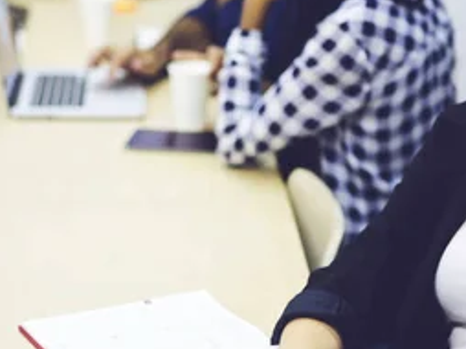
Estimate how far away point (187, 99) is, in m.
2.44
